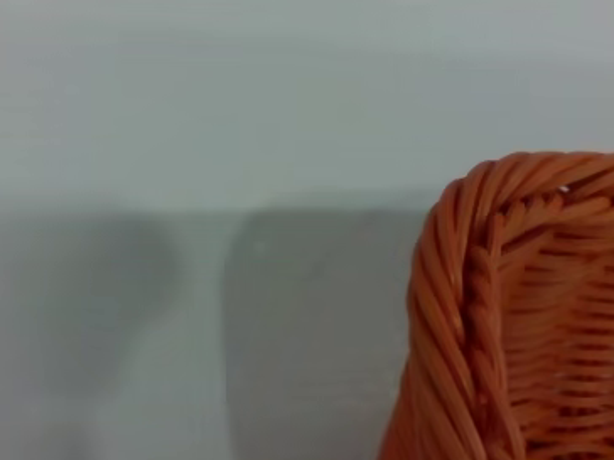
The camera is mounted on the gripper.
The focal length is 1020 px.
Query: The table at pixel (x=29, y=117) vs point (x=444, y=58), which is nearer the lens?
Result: table at pixel (x=29, y=117)
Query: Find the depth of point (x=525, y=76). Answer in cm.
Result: 35.7
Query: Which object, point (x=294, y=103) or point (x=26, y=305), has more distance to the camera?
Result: point (x=294, y=103)
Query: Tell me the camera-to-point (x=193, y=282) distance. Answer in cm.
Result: 28.6
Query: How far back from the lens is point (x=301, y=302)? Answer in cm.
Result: 29.4
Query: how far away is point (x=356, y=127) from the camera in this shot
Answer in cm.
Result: 32.7
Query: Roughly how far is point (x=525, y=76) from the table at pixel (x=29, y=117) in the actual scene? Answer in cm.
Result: 16.6
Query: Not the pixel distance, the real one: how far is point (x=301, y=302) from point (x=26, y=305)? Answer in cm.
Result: 7.7
